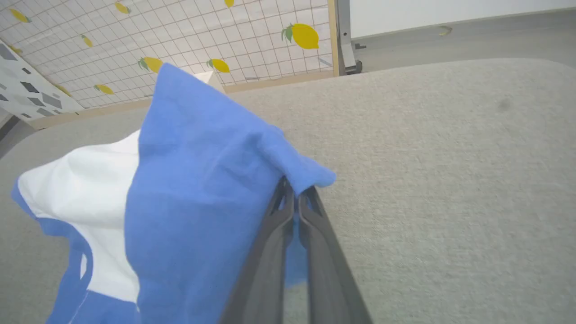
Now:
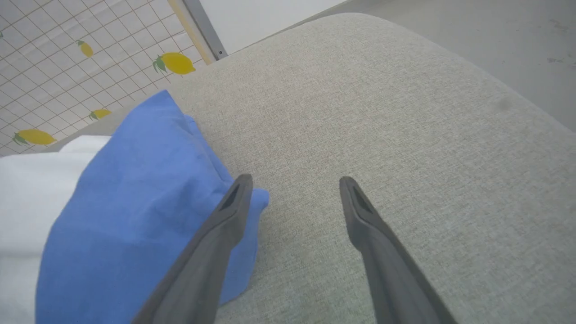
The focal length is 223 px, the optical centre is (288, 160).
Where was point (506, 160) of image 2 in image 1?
out of view
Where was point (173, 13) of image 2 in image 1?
out of view
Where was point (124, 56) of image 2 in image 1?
[260, 16]
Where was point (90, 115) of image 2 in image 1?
[208, 62]
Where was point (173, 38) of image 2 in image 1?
[311, 11]
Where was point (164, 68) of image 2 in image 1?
[290, 38]
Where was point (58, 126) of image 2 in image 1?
[178, 63]
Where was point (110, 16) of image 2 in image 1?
out of view
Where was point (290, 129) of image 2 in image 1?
[514, 224]
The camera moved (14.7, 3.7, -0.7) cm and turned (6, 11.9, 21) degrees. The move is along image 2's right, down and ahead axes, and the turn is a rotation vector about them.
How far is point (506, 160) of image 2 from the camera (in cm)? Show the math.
Same point in image 1: out of view, so can't triangulate
Depth by eye ≈ 15.0 cm
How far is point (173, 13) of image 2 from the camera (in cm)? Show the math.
Same point in image 1: out of view, so can't triangulate
Depth by eye ≈ 64.9 cm
